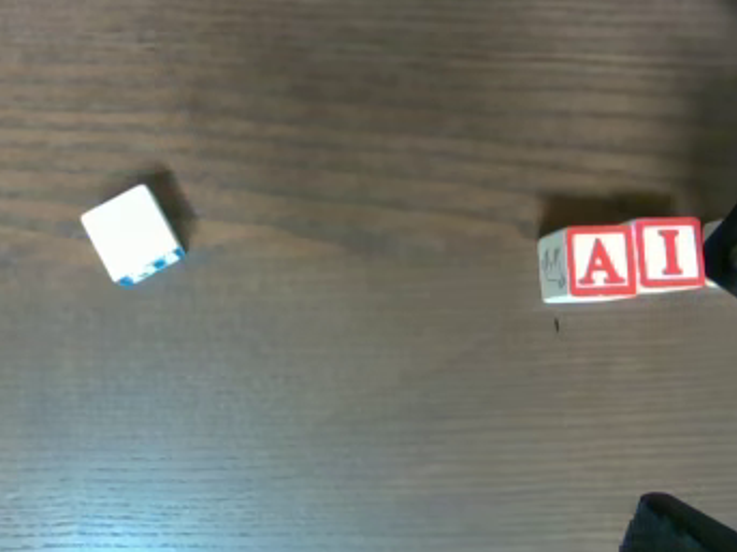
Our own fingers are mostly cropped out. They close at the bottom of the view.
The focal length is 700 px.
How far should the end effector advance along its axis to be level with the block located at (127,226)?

About 19.2 cm.

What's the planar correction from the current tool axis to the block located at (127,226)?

It's 6.8 cm left and 3.2 cm down.

